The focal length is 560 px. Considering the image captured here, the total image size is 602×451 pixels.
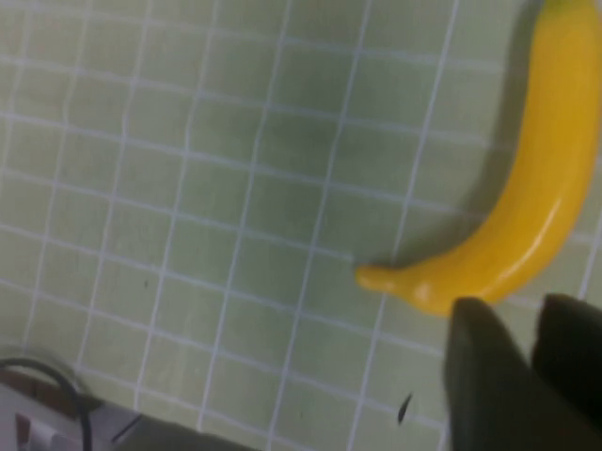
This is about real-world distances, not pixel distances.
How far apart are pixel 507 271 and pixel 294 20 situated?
177 millimetres

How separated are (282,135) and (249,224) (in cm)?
5.4

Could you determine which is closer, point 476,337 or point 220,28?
point 476,337

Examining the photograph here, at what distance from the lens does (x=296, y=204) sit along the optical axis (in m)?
0.32

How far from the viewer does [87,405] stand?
0.36 metres

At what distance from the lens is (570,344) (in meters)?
0.11

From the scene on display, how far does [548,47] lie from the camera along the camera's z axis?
0.26m

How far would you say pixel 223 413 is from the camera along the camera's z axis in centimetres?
33.3

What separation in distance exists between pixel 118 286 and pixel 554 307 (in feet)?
0.94

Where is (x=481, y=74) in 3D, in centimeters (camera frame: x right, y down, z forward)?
(9.6, -8.1, 29.2)

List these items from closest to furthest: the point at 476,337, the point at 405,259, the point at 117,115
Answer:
the point at 476,337 < the point at 405,259 < the point at 117,115

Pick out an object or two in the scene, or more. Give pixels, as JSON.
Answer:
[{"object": "dark cable", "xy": [69, 386]}]

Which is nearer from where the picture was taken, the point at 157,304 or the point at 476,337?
the point at 476,337

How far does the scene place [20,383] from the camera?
1.215 feet

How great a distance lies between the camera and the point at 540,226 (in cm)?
25.8

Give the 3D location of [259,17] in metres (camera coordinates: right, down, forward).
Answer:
(-0.019, -0.122, 0.324)

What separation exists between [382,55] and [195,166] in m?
0.12

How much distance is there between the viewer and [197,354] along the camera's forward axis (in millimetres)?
337
